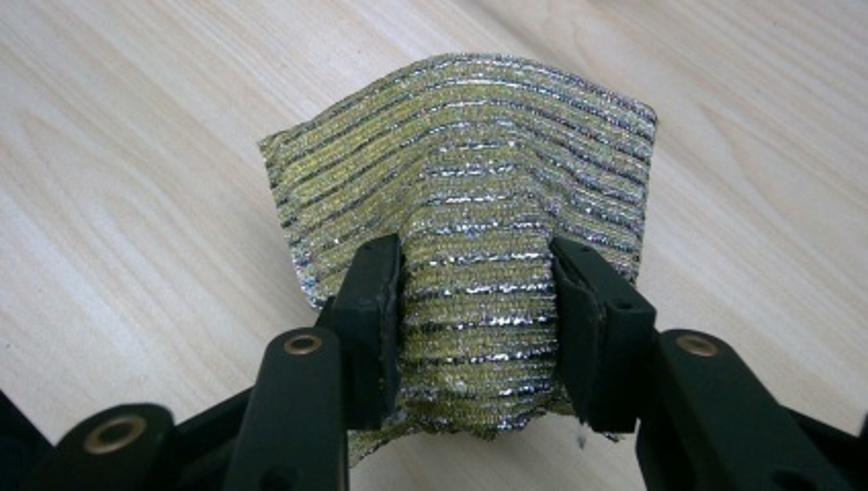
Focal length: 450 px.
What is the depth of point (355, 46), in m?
0.191
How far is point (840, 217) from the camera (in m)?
0.184
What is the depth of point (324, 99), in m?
0.183
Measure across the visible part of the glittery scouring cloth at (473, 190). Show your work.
Physical size ≈ 9.0 cm
Opposite edges: (433, 57), (541, 411)
Size in pixels = √((541 - 433)² + (411 - 57)²) = 370 px
